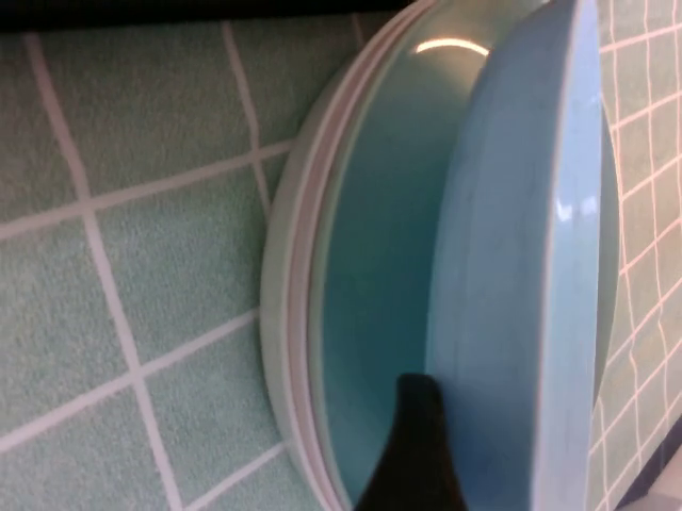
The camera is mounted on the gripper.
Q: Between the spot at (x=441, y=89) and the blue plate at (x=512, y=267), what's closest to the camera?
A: blue plate at (x=512, y=267)
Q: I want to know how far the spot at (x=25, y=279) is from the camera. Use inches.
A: 5.3
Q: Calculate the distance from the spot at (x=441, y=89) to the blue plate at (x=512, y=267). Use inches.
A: 4.3
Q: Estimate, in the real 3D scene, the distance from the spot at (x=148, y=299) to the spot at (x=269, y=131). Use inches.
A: 2.2
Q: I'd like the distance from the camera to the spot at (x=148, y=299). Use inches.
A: 6.1
